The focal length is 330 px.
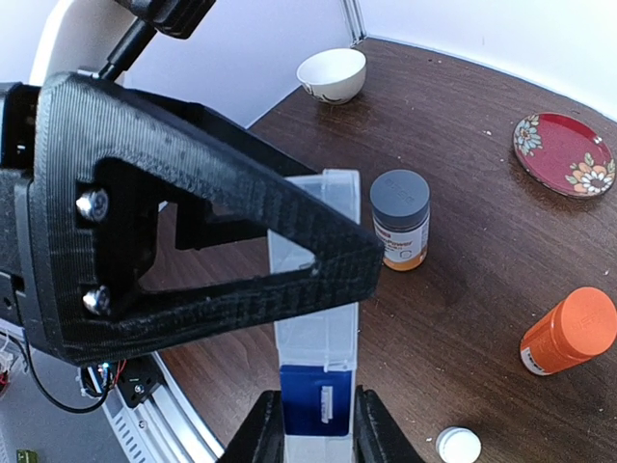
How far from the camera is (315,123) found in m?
0.519

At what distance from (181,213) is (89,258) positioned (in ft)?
0.299

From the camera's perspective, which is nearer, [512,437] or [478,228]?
[512,437]

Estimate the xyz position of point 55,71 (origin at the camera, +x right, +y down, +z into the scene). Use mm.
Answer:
(-78, -47, 69)

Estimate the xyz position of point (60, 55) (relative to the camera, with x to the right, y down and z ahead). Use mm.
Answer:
(-76, -52, 68)

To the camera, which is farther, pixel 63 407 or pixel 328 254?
pixel 63 407

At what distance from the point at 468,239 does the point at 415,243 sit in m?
0.091

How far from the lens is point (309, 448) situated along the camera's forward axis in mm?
84

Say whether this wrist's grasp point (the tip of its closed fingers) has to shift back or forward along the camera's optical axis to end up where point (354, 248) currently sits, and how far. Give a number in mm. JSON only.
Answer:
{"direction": "back", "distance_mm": 22}

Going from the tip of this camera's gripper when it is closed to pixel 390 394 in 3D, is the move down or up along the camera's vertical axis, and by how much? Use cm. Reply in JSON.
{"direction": "down", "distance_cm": 10.3}

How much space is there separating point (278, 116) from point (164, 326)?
54.5 cm

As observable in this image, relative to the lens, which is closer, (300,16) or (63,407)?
(63,407)

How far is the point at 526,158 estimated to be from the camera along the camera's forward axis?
0.359 metres

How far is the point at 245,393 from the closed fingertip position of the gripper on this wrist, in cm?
26.7

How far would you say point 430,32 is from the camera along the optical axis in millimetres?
558

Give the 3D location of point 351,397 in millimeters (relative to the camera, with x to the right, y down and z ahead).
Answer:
(11, 47, 82)

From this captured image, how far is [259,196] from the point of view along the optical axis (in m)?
0.062

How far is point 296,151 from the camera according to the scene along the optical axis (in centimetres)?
49.5

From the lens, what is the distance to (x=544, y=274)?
0.958 feet

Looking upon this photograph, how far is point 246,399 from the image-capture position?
31.3cm

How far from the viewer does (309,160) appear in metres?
0.475

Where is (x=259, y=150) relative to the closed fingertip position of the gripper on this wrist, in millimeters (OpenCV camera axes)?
(-24, -87, 40)

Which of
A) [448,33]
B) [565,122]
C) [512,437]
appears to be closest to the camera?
[512,437]

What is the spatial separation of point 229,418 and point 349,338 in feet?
0.994

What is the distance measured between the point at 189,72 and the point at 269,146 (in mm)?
466

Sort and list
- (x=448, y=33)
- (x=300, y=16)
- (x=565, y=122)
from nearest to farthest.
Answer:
(x=565, y=122) → (x=448, y=33) → (x=300, y=16)

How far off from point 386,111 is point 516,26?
29.4 cm
